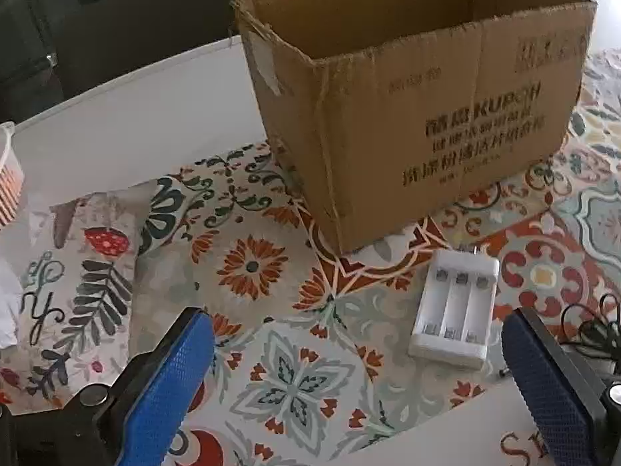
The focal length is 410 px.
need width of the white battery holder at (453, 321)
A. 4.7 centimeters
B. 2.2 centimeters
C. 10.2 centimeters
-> A.
